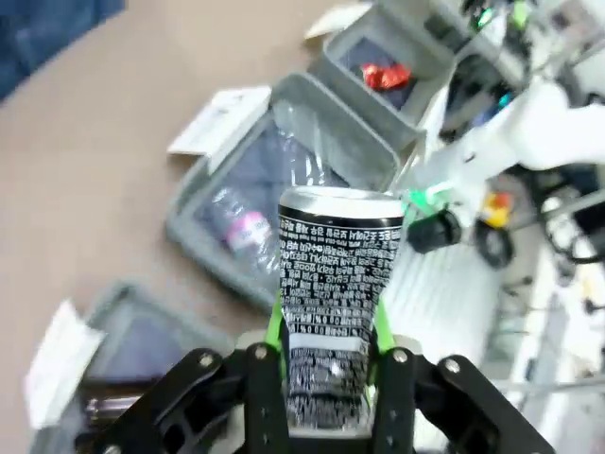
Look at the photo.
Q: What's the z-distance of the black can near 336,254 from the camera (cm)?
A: 11.3
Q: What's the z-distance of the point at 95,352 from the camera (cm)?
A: 35.4
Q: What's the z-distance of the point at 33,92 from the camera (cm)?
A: 40.2
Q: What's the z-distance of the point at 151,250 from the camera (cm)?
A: 43.0
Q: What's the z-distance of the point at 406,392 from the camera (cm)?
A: 9.3
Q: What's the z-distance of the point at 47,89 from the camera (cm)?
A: 41.6
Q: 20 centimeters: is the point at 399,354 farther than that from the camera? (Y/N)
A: N
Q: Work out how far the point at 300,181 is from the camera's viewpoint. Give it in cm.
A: 51.0
